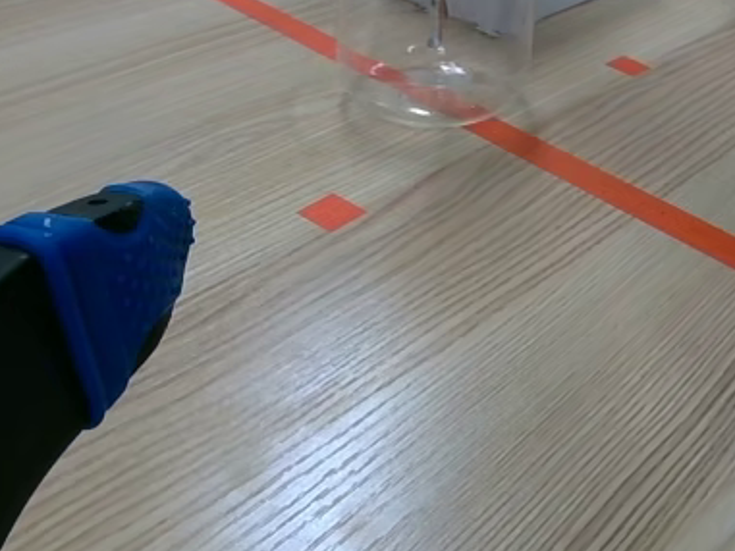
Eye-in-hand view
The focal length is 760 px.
If I'm looking through this camera, how far away is point (386, 264)? [cm] Just the number.
Answer:
28.5
Which one is deeper in the image, point (294, 261) or point (720, 93)?
Answer:
point (720, 93)
If you measured straight from point (720, 93) to point (386, 264) with a ruler, what would you get? [cm] Just the number.
Answer:
23.4
